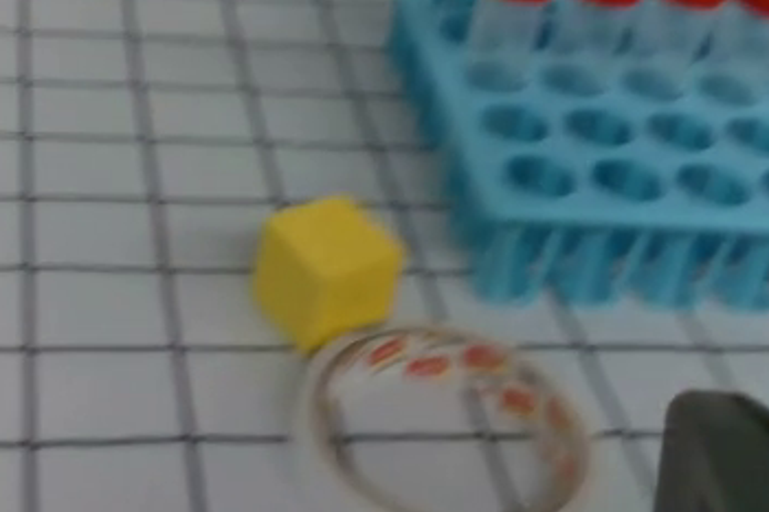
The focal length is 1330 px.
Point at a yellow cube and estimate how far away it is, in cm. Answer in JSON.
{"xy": [328, 264], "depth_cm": 45.6}
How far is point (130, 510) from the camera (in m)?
0.40
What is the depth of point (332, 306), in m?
0.46
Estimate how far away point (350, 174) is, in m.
0.57
